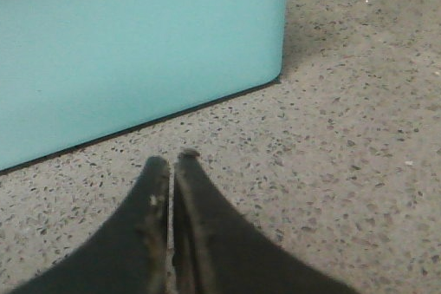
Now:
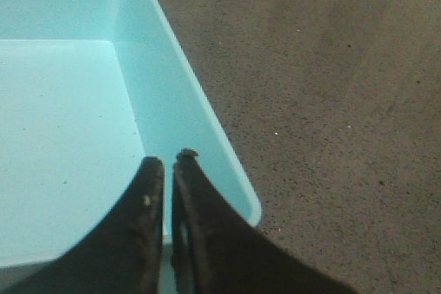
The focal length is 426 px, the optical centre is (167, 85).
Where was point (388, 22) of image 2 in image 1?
out of view
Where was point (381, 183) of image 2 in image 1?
out of view
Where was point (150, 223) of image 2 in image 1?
on the gripper
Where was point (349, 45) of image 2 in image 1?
out of view
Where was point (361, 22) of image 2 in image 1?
out of view
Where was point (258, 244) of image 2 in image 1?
on the gripper
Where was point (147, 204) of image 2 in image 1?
on the gripper
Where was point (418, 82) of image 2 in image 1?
out of view
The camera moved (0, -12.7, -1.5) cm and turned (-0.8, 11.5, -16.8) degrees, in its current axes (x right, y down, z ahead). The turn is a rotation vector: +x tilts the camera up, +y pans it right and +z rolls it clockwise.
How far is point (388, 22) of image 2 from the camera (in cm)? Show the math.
In image 1: out of view, so can't triangulate
Depth ≈ 62.9 cm
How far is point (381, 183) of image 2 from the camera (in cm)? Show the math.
In image 1: out of view, so can't triangulate
Depth ≈ 35.3 cm
